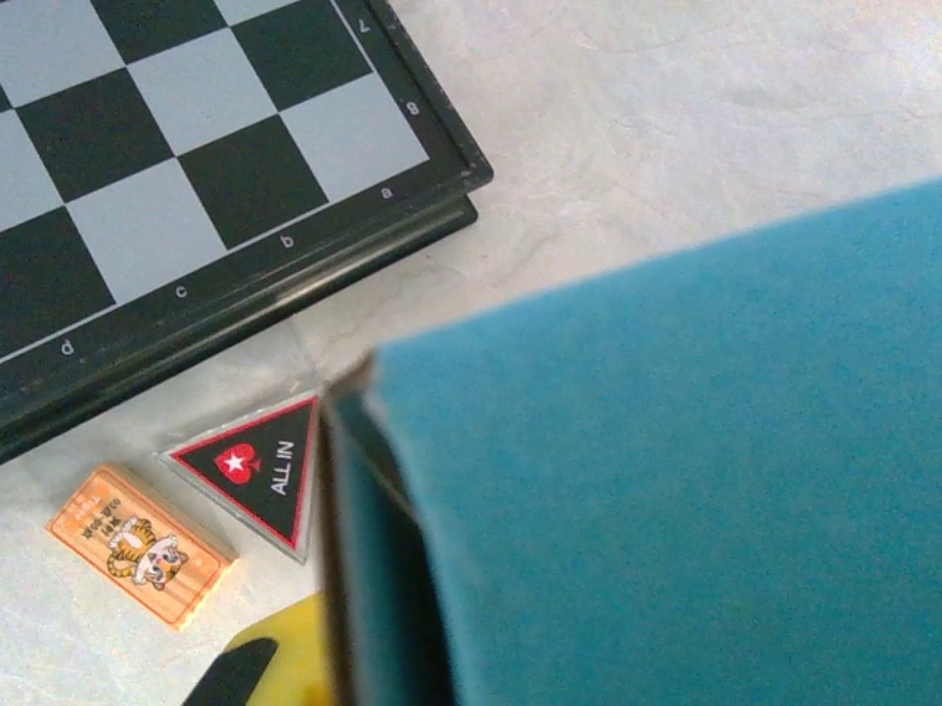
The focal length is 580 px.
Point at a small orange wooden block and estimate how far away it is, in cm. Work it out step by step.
Location: (115, 522)
Edge pixels: (76, 492), (207, 595)
Size in the image = sqrt((207 - 76)^2 + (595 - 492)^2) = 167 px
Real size ≈ 5.9 cm
Depth = focal length * real size / size in the image = 580 * 5.9 / 167 = 20.5 cm
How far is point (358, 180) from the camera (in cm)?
21.0
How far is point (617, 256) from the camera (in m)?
0.263
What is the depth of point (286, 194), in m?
0.205
